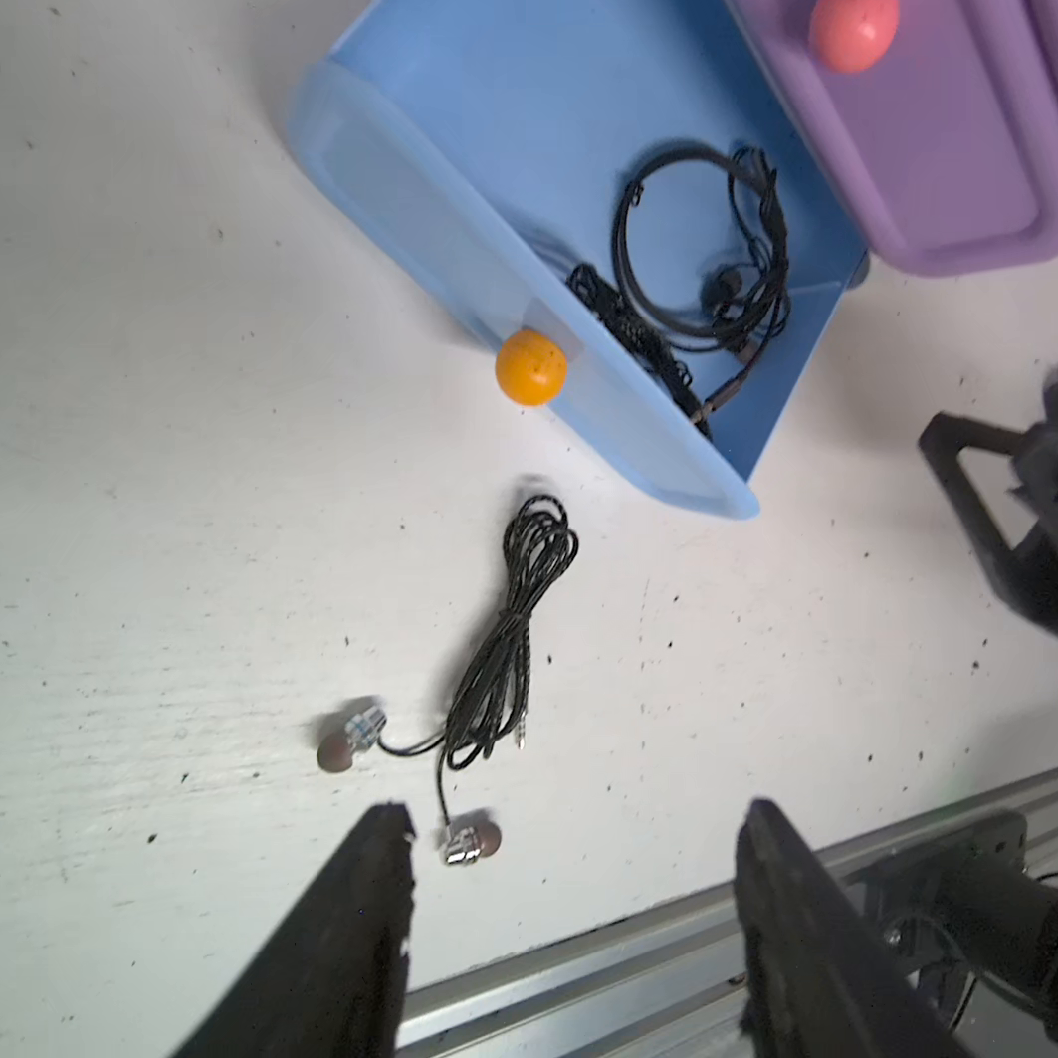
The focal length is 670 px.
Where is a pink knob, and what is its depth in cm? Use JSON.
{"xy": [858, 8], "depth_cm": 18.3}
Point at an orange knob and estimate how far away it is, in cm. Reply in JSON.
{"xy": [532, 365], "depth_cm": 21.0}
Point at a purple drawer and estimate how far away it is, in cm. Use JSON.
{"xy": [938, 136], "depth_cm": 21.0}
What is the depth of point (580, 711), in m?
0.287
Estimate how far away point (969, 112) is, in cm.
20.1
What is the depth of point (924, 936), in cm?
42.5
